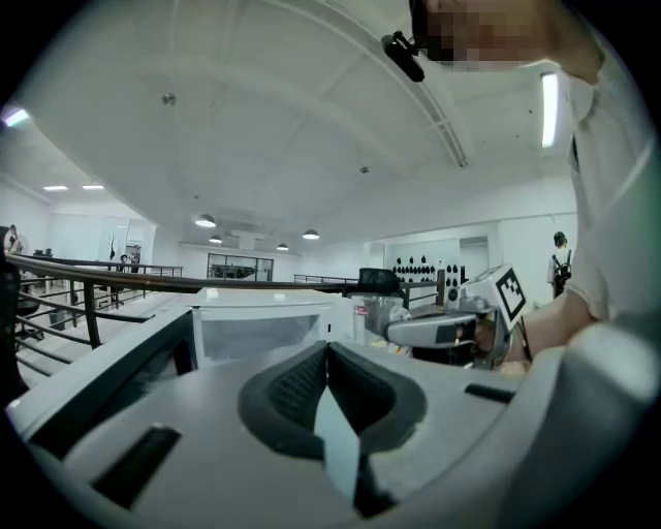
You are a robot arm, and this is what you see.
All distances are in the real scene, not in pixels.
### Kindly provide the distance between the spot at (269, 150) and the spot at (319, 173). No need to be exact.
Approximately 4 feet

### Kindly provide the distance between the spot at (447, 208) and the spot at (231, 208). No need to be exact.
Approximately 20 feet

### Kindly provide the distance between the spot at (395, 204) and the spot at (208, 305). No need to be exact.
Approximately 14 feet

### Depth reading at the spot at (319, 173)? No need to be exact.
Approximately 11 feet

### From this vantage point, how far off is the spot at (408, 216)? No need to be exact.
Approximately 11 feet

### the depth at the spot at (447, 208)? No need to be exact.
Approximately 9 feet

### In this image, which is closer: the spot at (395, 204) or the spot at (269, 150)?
The spot at (269, 150)

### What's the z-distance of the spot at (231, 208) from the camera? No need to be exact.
Approximately 15 feet

